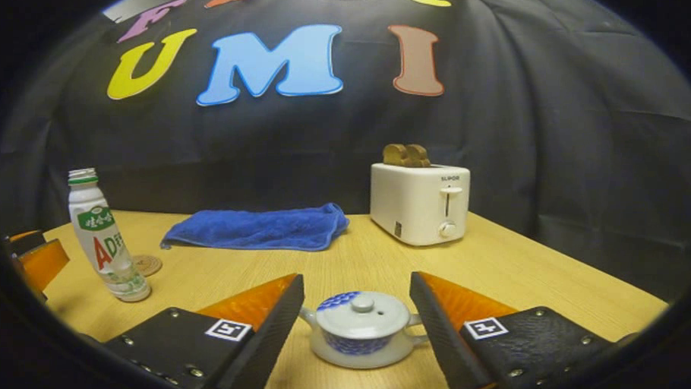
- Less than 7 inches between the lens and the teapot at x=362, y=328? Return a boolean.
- True
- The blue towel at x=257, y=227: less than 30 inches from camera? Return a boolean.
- True
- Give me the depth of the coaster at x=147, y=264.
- From where the picture was taken, the coaster at x=147, y=264 is about 10.7 inches away.
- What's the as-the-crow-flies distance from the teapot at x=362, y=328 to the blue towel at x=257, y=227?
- The estimated distance from the blue towel at x=257, y=227 to the teapot at x=362, y=328 is 12.8 inches.
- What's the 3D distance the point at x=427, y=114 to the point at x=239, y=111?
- Going straight from the point at x=427, y=114 to the point at x=239, y=111 covers 17.6 inches.
